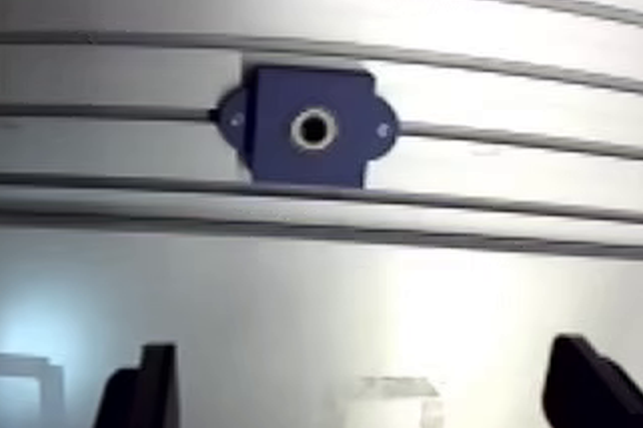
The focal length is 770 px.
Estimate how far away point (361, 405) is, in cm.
58.2
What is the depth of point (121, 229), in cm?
52.6
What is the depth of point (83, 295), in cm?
54.3
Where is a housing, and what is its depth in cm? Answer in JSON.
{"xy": [267, 103], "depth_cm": 47.8}
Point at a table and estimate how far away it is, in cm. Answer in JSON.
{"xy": [185, 297], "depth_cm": 54.6}
